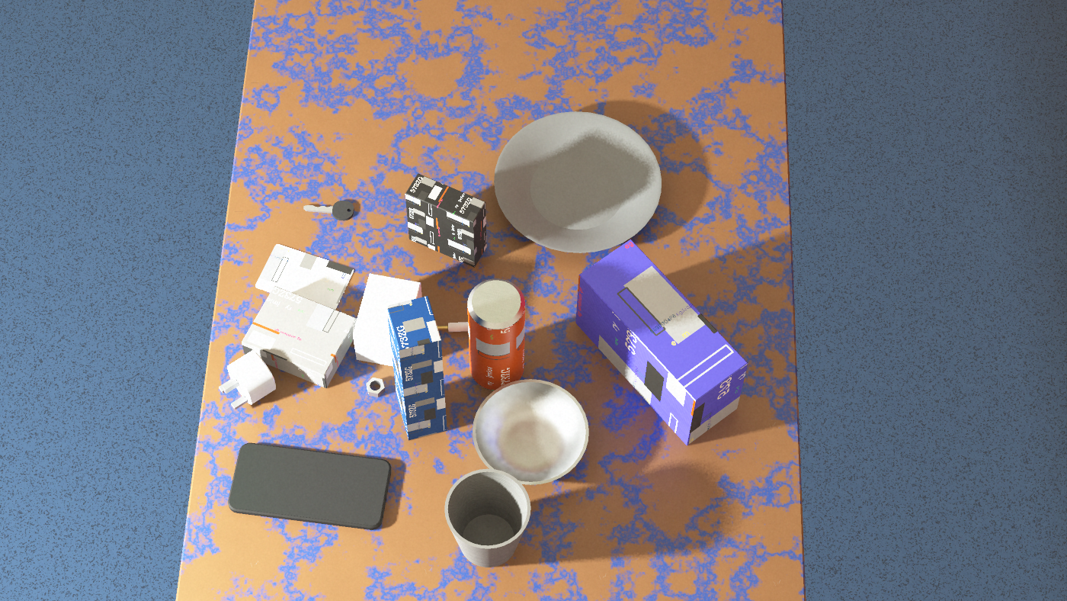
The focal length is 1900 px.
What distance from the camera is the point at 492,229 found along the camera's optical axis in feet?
6.34

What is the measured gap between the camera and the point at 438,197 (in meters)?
1.85

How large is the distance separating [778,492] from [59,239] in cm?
147.3

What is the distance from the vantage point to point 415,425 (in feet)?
5.88

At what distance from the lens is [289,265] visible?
1908mm

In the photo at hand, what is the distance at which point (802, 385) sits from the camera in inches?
109.40

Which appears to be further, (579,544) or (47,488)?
(47,488)

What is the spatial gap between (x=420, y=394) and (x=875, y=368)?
3.991 ft

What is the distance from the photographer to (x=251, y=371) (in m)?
1.80

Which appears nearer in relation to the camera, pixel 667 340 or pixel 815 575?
pixel 667 340

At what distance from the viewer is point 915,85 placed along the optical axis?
119.80 inches

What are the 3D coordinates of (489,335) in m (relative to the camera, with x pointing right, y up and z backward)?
(-0.040, -0.032, -1.741)

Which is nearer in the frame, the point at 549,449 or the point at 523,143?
the point at 549,449

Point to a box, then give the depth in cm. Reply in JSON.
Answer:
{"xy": [446, 220], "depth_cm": 185.5}

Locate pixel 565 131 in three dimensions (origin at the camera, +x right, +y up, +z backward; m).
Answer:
(0.033, 0.176, -1.977)

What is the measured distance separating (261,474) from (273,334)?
0.14 metres

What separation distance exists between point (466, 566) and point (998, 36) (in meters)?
1.71

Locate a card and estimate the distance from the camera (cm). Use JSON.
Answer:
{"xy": [305, 276], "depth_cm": 190.2}

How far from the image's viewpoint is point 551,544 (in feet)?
5.80
